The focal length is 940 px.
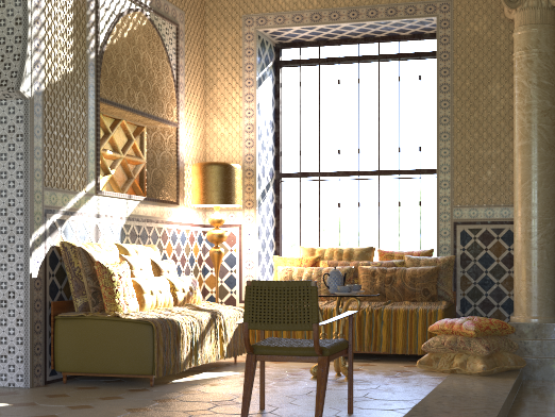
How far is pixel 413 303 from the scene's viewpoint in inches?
509

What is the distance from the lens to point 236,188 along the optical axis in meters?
13.9

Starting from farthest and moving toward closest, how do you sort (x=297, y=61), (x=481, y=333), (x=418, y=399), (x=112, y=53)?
(x=297, y=61) > (x=112, y=53) > (x=481, y=333) > (x=418, y=399)

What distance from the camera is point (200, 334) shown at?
11182 millimetres

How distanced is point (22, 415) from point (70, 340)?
6.84 feet

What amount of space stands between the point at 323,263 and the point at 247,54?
355 cm

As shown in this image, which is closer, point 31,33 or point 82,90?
point 31,33

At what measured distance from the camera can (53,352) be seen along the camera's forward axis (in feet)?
34.3

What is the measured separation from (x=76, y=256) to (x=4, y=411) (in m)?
2.53

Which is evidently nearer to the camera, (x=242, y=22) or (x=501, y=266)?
(x=501, y=266)

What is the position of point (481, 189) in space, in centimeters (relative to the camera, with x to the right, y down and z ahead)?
(297, -27, 1366)

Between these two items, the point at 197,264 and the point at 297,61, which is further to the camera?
the point at 297,61

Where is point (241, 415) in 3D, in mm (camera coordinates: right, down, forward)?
(-298, 1733, 7821)

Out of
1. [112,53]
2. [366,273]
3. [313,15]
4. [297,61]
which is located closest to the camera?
[112,53]

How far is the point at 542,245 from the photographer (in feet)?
40.9

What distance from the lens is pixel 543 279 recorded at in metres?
12.5

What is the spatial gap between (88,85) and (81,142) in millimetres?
719

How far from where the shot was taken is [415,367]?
39.0ft

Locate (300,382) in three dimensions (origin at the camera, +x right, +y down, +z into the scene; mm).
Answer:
(257, 1955, 10488)

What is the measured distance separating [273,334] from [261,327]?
534cm

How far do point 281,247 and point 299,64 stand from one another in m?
3.02

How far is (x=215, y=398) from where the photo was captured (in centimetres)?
929

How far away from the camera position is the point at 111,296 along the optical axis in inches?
410
